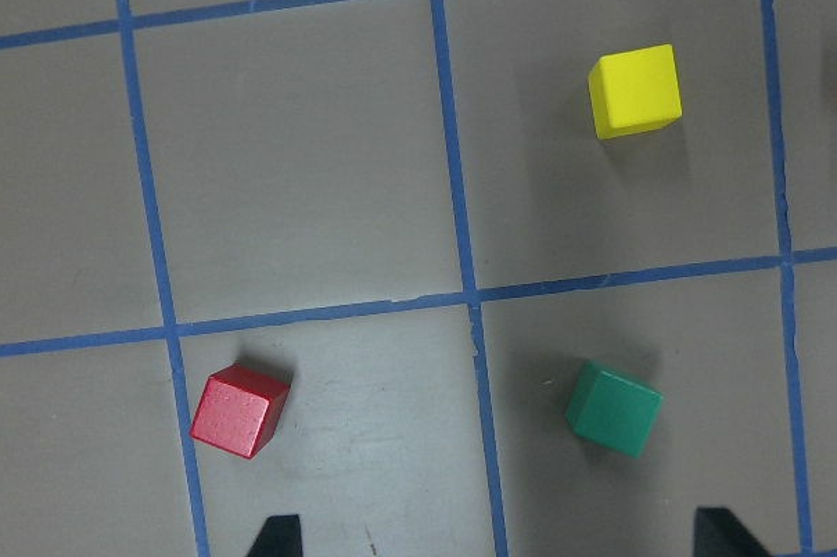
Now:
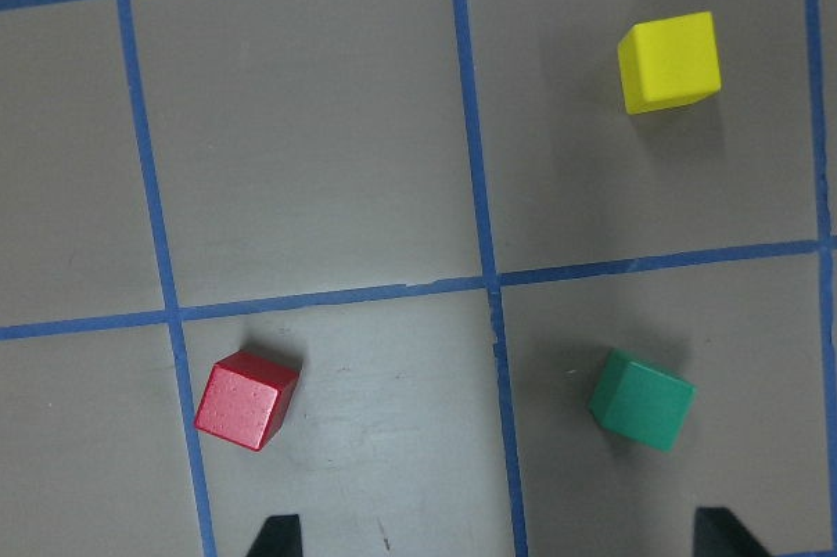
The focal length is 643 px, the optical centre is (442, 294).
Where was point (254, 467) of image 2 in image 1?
[246, 475]
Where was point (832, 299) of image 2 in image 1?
[794, 312]
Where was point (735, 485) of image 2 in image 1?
[706, 490]
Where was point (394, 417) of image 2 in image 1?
[380, 427]
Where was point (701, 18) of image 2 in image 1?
[663, 50]
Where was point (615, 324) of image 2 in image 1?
[590, 337]
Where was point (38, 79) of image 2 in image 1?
[45, 110]
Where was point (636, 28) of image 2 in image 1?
[603, 60]
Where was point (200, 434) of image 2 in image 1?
[195, 443]
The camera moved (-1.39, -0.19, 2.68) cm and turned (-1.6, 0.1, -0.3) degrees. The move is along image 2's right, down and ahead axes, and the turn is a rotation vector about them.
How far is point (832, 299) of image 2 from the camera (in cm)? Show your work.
In image 1: (794, 312)
Lens distortion: small
Corrected for the turn = (794, 312) rotated by (1.6, -0.1, 0.3) degrees = (792, 296)
Disparity in x = 792 - 832 = -40 px
Pixels from centre = 792 - 442 = 350 px
Depth = (focal length × move right - pixels from centre × move ahead) / disparity = (643 × (-1.39) - 350 × 2.68) / (-40) = (-893.77 - 938) / (-40) = -1831.77 / (-40) = 45.8 cm
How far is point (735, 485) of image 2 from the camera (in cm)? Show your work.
In image 1: (706, 490)
Lens distortion: small
Corrected for the turn = (706, 490) rotated by (1.6, -0.1, 0.3) degrees = (702, 472)
Disparity in x = 702 - 735 = -33 px
Pixels from centre = 702 - 442 = 260 px
Depth = (focal length × move right - pixels from centre × move ahead) / disparity = (643 × (-1.39) - 260 × 2.68) / (-33) = (-893.77 - 696.8) / (-33) = -1590.57 / (-33) = 48.2 cm
